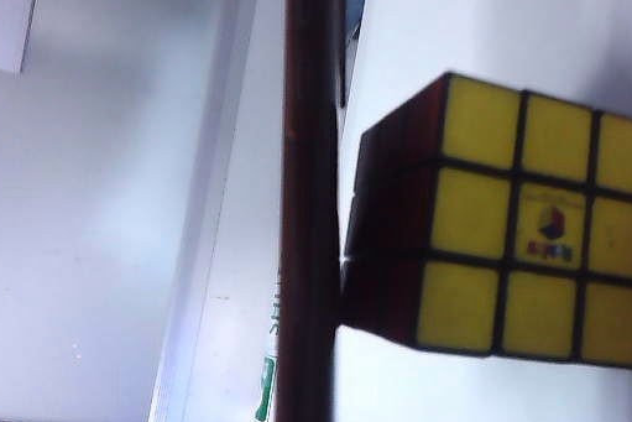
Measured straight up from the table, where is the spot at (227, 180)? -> About 0.071m.
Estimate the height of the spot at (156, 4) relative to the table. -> About 0.172m.
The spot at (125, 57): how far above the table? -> About 0.193m.
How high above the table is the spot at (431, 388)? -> About 0.000m.
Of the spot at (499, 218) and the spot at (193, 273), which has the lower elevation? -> The spot at (499, 218).
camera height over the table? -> About 0.105m.
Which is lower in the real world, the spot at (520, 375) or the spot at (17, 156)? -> The spot at (520, 375).
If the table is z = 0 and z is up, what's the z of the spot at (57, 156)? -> About 0.242m.
